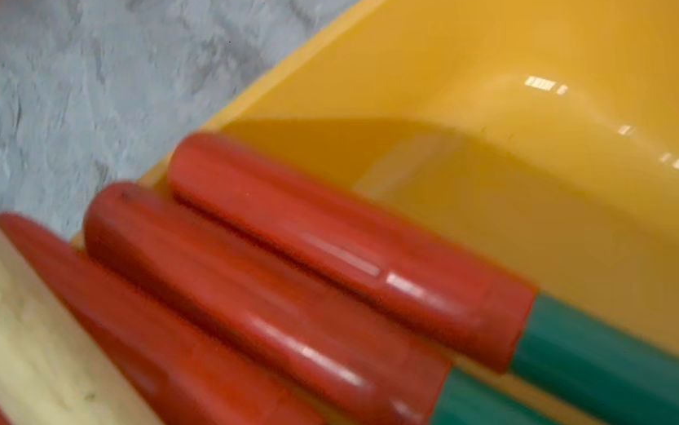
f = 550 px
So how far away from us is the surface at (286, 272) in this picture (centimeters)? Round it. Say it as you would aloud. Fifteen centimetres.
From this vantage point, how far off is the surface at (503, 311) (centimeters)? Round it. Say it as you would aloud. Thirteen centimetres.
Give me the range from the camera to the surface at (631, 178). Use centimeters. Round it. Say it as you would aloud. Twenty centimetres.
As seen in the photo, which lies farther from the camera: the surface at (127, 417) or the surface at (619, 56)? The surface at (619, 56).
How much distance lies between the surface at (127, 417) and the surface at (619, 56), point to point (centimeters)? Round it. Say it as you would aloud. Nineteen centimetres.
Say how far the surface at (631, 178) is from the surface at (503, 311). Use centimeters. Round it. Say it as you would aloud. Ten centimetres.
